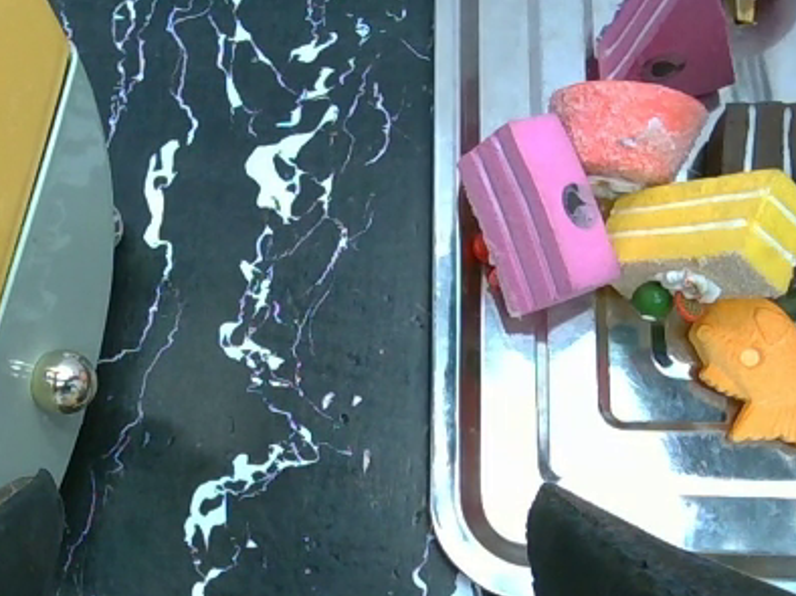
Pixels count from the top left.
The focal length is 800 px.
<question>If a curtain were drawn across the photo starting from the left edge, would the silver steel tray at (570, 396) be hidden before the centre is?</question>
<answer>No.</answer>
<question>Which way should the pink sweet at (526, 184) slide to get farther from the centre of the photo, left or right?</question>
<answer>Right.</answer>
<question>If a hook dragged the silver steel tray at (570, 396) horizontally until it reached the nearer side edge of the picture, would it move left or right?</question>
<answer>Right.</answer>
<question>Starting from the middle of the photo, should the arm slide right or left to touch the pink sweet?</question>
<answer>Right.</answer>
